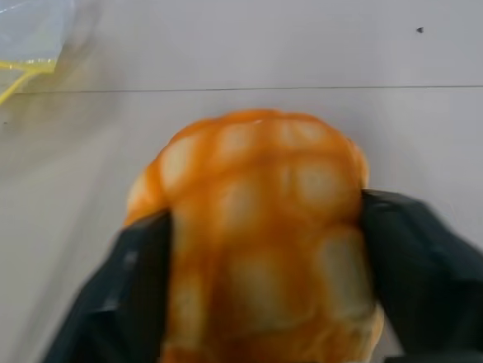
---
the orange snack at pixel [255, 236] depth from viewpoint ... 0.078 m
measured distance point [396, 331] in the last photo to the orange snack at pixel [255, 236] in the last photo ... 0.039 m
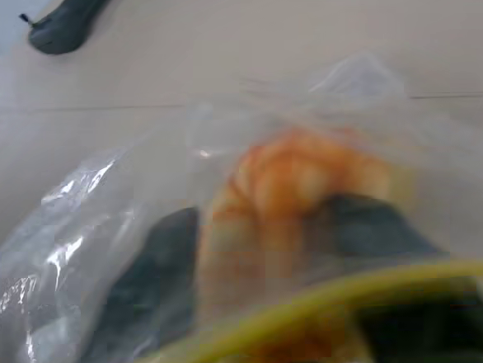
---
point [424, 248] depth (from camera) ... 0.080 m
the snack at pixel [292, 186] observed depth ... 0.103 m
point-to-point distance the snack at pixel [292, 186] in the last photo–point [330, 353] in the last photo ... 0.048 m
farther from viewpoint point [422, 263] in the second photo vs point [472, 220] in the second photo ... point [472, 220] in the second photo
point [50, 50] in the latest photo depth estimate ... 0.319 m
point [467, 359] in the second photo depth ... 0.055 m
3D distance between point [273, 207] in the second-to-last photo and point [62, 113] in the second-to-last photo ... 0.122 m
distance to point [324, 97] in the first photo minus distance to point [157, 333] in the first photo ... 0.060 m
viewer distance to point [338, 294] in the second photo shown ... 0.079 m
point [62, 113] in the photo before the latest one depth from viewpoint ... 0.151 m
